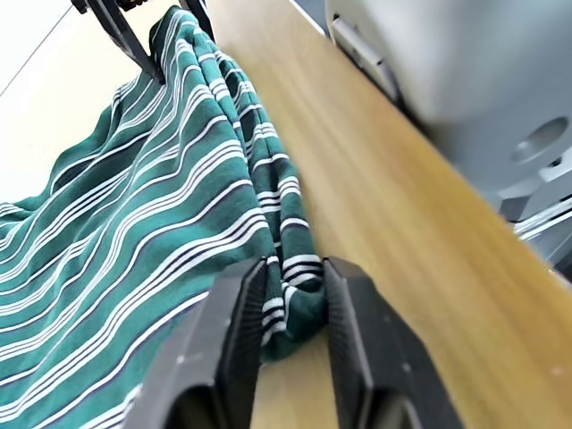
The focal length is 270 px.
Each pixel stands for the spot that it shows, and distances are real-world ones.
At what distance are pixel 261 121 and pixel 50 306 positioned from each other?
158 mm

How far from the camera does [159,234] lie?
0.114m

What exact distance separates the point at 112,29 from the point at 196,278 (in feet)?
0.637

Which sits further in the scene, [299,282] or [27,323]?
[27,323]

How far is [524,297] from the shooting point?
0.214ft

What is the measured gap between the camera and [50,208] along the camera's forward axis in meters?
0.185

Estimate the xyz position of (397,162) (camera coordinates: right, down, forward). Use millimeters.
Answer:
(37, -25, 94)

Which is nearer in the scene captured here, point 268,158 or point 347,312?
point 347,312

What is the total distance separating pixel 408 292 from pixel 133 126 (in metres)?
0.195

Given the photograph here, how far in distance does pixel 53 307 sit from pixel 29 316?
0.024 metres

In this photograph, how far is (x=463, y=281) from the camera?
0.073 meters

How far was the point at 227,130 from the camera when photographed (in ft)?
0.396

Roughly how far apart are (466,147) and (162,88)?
0.183 meters

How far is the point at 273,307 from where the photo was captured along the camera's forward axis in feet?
0.287

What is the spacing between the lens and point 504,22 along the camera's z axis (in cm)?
7.2

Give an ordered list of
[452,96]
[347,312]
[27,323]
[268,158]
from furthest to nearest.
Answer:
[27,323] > [268,158] > [452,96] > [347,312]

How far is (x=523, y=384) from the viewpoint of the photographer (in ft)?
0.197

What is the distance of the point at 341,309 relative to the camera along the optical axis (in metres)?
0.069

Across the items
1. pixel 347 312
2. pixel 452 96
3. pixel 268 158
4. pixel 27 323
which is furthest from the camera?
pixel 27 323

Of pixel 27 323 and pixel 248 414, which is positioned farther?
pixel 27 323

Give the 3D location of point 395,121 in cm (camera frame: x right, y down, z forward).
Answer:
(3.8, -4.1, 9.9)

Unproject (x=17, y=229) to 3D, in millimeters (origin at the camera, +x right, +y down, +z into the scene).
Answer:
(-206, -3, 202)
